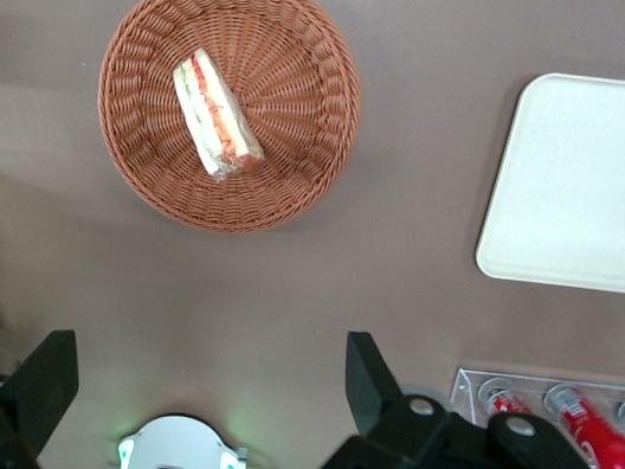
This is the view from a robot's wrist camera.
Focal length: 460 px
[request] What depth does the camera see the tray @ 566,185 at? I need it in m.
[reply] The depth is 0.581 metres.
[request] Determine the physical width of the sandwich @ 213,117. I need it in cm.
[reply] I'd estimate 5.7 centimetres.
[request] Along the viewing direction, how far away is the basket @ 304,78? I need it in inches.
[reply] That's 21.3 inches.
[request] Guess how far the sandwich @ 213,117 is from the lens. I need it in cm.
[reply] 46.6 centimetres or so.
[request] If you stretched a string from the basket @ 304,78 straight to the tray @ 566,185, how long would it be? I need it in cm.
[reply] Around 36.3 centimetres, point to point.
